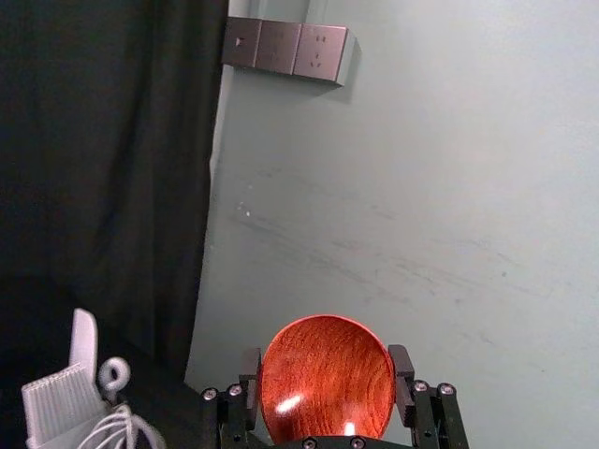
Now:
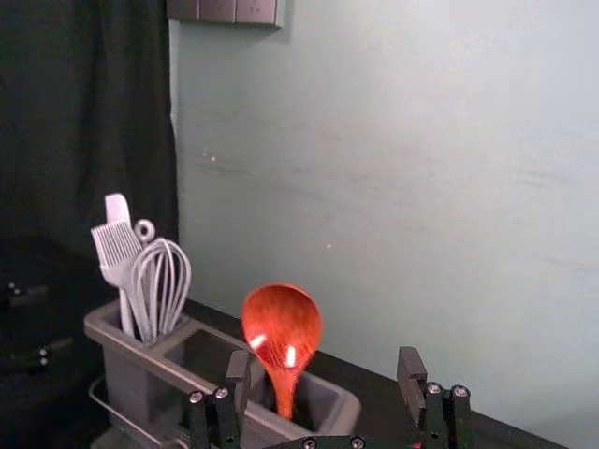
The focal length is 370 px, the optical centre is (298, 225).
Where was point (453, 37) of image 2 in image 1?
[548, 120]
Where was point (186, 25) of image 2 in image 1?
[240, 73]
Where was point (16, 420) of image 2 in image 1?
out of view
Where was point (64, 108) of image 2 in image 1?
[98, 146]
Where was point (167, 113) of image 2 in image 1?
[206, 159]
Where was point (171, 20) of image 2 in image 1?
[226, 65]
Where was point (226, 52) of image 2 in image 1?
[277, 105]
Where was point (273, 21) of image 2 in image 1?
[334, 78]
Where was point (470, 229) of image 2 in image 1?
[545, 351]
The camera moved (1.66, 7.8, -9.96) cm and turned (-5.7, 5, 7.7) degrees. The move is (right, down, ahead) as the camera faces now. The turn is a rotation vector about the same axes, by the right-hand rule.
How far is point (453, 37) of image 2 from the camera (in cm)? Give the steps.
In image 1: (548, 120)
Lens distortion: small
With the camera's turn undone = (548, 120) rotated by (5.7, -5, -7.7) degrees = (494, 55)
Parallax in x = 494 - 453 = 41 px
Pixels from centre = 494 - 298 = 196 px
Depth = (focal length × move right - pixels from centre × move ahead) / parallax = (370 × 1.66 - 196 × (-9.96)) / 41 = (614.2 - (-1952.16)) / 41 = 2566.36 / 41 = 62.6 cm
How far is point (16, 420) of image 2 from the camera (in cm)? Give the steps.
In image 1: out of view, so can't triangulate
Depth ≈ 38.8 cm
